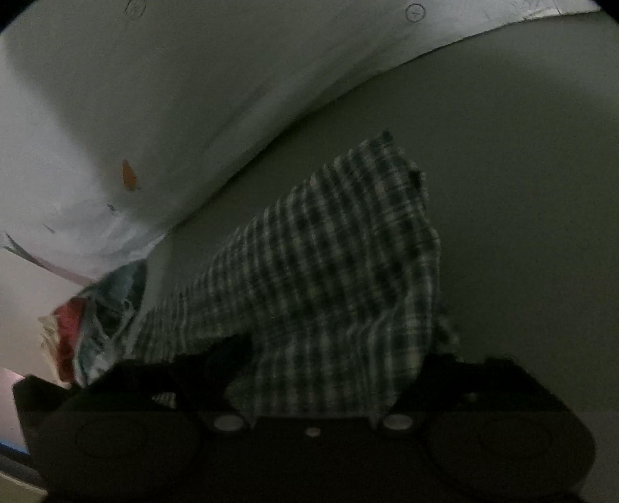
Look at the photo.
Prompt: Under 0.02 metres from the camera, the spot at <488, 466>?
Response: no

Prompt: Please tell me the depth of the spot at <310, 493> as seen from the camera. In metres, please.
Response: 0.04

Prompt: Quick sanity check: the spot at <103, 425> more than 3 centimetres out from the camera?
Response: yes

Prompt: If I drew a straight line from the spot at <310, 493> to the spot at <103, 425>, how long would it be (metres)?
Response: 0.05

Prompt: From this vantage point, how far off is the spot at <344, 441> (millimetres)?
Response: 51

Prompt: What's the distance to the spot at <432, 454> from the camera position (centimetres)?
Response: 4

